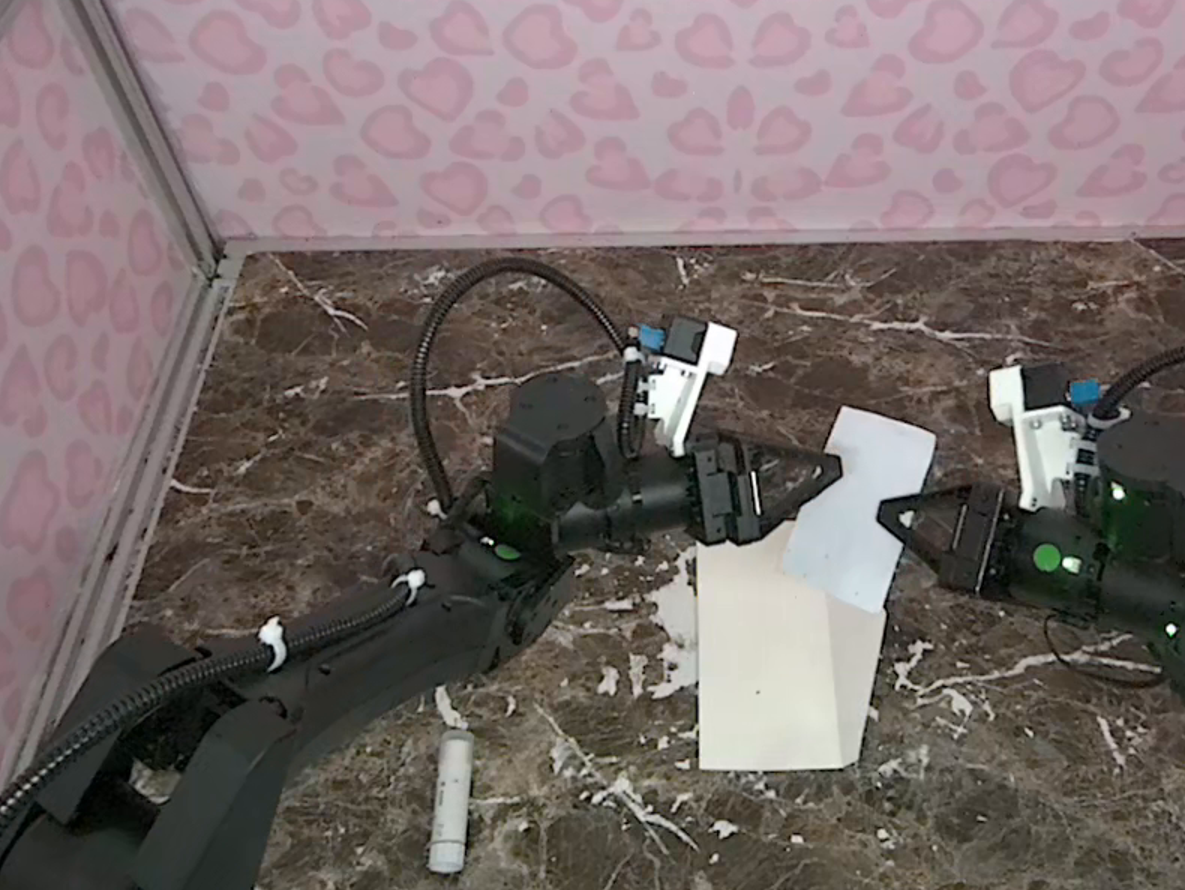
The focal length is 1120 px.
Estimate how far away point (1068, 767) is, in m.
0.869
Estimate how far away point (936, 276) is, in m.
1.200
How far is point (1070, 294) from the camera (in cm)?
118.3
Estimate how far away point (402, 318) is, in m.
1.174
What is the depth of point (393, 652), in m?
0.556
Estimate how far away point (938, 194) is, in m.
1.234
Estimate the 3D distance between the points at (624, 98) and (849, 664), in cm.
58.7
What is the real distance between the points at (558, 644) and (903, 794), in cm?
29.9
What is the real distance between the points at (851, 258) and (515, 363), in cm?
38.0
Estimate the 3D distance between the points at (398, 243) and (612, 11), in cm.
38.2
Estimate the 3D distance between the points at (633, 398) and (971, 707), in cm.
41.4
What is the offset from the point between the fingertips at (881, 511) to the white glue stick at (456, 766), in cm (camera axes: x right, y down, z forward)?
-30.3, 21.3, 12.0
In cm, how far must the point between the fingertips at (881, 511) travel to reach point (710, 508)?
11.8
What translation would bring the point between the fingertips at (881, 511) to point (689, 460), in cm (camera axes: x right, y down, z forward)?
-12.6, -3.6, -2.4
